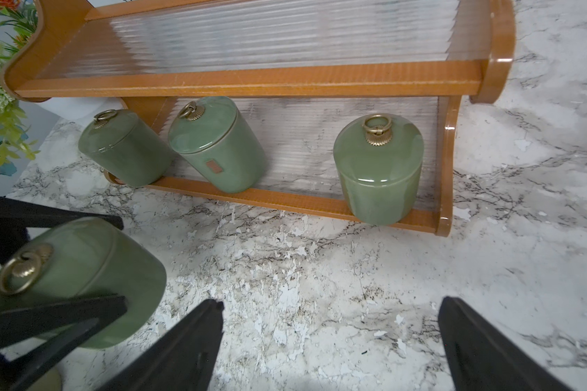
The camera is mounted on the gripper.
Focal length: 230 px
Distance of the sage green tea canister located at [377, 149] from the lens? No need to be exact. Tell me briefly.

That's 0.19 metres.

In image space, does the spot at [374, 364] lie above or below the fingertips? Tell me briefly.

The spot at [374, 364] appears below the fingertips in the image.

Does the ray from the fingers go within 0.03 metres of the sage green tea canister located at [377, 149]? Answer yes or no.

no

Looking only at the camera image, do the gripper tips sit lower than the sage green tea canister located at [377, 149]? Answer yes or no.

Yes.

